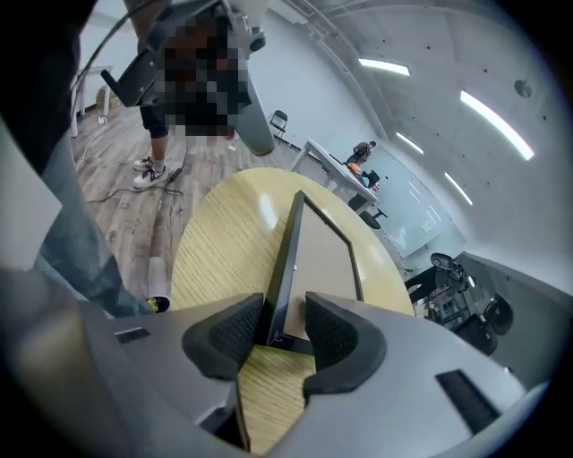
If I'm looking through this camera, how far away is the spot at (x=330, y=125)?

~3.92 metres

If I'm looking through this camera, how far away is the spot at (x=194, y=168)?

~1.18 metres

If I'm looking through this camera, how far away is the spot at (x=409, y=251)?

~3.99 metres

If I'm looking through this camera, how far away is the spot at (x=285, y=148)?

~3.61 metres

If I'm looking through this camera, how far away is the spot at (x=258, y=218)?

~0.18 metres

